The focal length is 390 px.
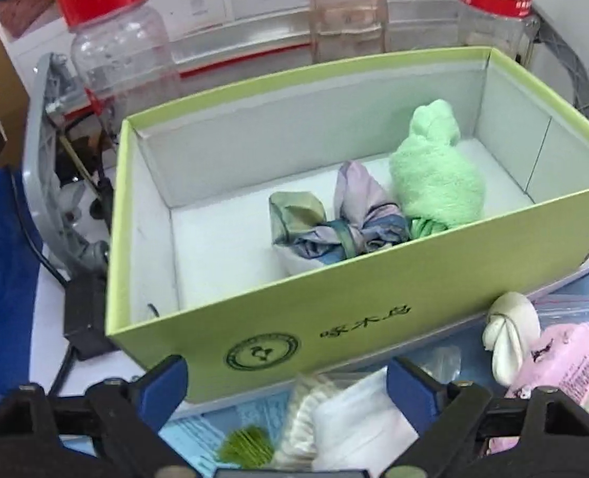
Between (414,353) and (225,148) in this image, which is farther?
(225,148)

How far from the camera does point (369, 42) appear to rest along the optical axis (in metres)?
0.261

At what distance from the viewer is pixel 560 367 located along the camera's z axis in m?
0.141

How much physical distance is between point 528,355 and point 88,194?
35.8 cm

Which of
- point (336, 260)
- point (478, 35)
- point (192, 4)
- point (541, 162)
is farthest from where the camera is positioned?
point (192, 4)

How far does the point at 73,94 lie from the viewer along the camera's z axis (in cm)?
25.2

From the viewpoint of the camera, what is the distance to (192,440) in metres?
0.199

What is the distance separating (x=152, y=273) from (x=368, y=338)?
0.387 ft

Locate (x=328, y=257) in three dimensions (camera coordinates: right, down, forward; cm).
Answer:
(1.8, 1.0, 21.3)

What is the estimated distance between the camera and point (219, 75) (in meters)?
0.299

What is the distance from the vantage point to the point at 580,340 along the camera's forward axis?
141mm

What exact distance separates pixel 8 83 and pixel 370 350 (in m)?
0.389

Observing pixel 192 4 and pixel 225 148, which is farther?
pixel 192 4

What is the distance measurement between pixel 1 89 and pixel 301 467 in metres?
0.405

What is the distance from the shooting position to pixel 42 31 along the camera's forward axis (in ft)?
0.844

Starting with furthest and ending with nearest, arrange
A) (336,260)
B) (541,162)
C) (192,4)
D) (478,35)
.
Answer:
(192,4) > (478,35) > (541,162) > (336,260)

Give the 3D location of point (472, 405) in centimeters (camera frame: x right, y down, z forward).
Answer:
(4.3, 3.9, 8.2)

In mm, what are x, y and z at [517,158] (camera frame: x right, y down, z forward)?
(174, -65, 269)

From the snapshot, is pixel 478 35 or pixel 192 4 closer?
pixel 478 35

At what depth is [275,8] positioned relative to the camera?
33.3cm

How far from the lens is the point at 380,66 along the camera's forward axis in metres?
0.252

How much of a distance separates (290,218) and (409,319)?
87 millimetres

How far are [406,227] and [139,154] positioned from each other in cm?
17.5
